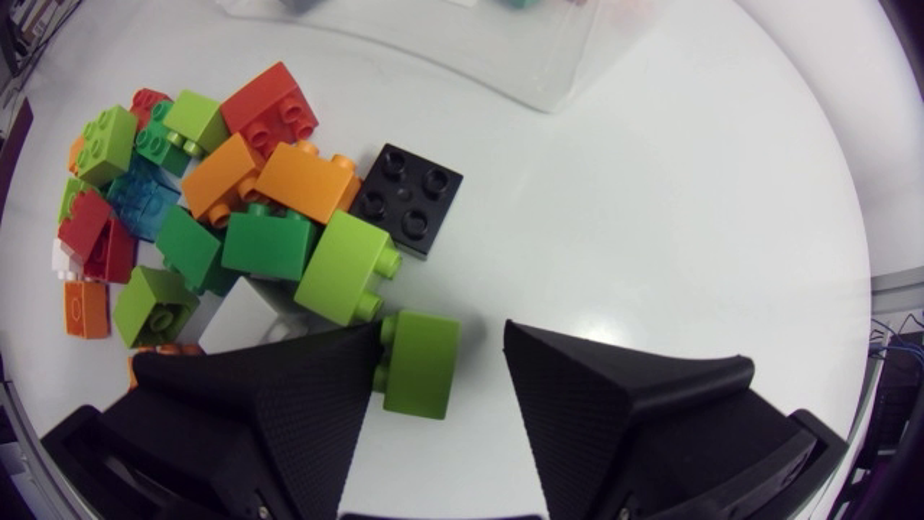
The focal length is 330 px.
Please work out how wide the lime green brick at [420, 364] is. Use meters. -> I'd estimate 0.020 m.
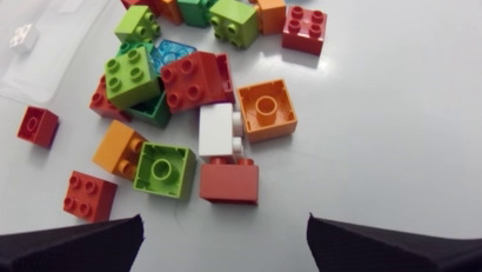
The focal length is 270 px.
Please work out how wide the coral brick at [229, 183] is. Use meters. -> I'd estimate 0.021 m.
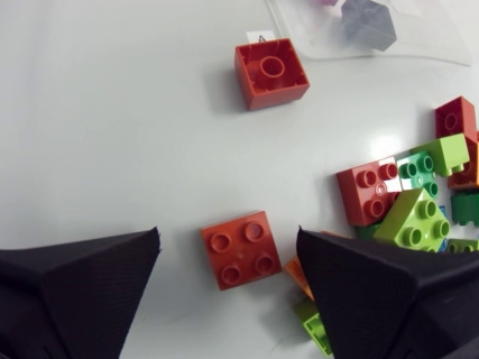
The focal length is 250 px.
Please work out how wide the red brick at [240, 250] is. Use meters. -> I'd estimate 0.030 m.
